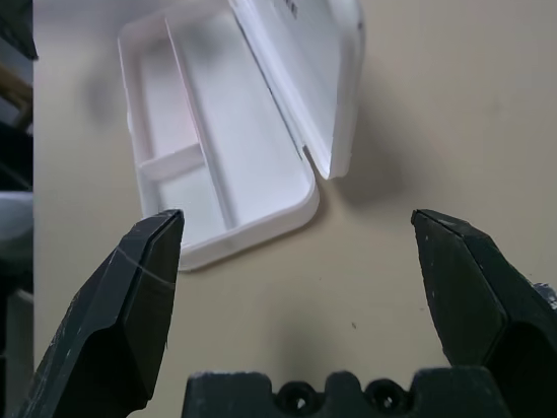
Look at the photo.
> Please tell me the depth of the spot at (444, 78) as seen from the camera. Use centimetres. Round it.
22 centimetres
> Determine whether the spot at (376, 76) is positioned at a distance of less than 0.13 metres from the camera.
No
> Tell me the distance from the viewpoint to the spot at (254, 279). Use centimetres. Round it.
18 centimetres
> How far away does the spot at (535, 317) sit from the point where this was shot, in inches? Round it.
3 inches
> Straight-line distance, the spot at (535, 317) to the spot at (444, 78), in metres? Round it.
0.17 metres
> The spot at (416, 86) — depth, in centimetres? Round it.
22 centimetres
